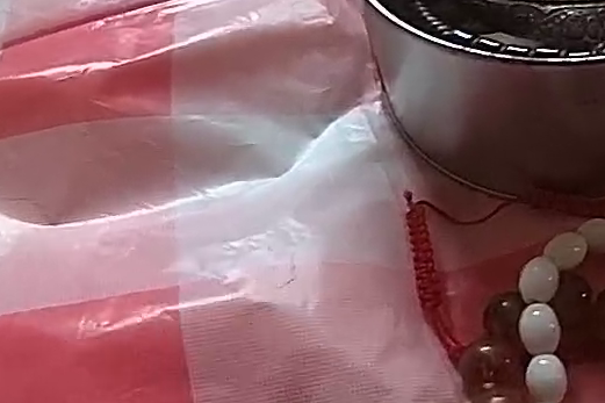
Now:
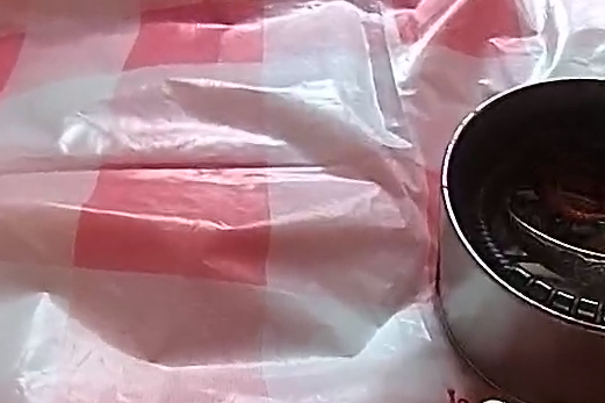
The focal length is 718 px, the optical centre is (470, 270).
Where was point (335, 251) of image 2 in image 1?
[251, 62]
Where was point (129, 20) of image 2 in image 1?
out of view
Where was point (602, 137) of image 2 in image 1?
out of view
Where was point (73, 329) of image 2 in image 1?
out of view
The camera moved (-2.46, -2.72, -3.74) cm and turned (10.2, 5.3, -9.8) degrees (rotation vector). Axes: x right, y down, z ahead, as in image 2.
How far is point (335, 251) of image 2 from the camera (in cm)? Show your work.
Same point in image 1: (251, 62)
Lens distortion: too large to triangulate
Depth by eye ≈ 21.3 cm
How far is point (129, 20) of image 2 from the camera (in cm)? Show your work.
Same point in image 1: out of view, so can't triangulate
Depth by eye ≈ 27.6 cm
